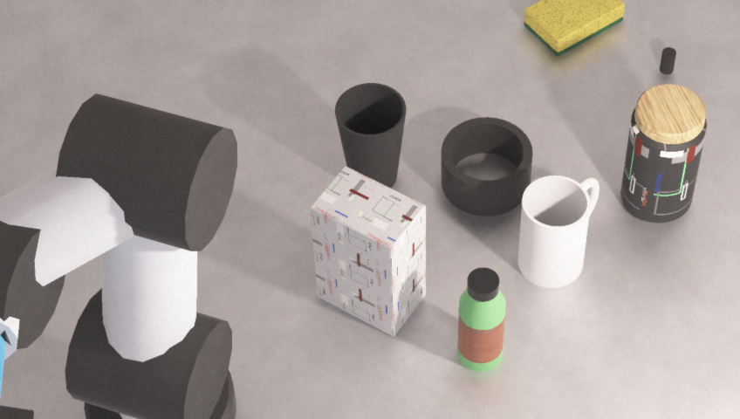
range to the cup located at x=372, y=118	5.8 feet
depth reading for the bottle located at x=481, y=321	5.2 feet
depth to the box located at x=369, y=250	5.2 feet
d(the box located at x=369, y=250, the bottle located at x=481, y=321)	0.4 feet
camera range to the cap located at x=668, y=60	6.1 feet
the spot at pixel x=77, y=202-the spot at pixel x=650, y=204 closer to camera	The spot at pixel x=77, y=202
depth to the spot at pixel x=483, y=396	5.3 feet
